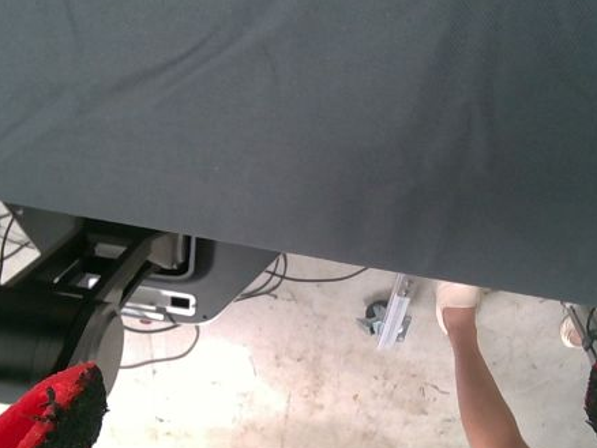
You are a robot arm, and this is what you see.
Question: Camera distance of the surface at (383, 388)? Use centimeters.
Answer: 156.0cm

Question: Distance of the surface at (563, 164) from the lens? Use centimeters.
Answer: 22.6cm

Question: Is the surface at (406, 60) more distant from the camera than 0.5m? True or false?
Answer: false

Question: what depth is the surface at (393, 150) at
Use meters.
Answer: 0.228m

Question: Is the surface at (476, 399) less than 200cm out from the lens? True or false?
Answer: true

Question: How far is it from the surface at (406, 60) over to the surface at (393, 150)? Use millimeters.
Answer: 38mm

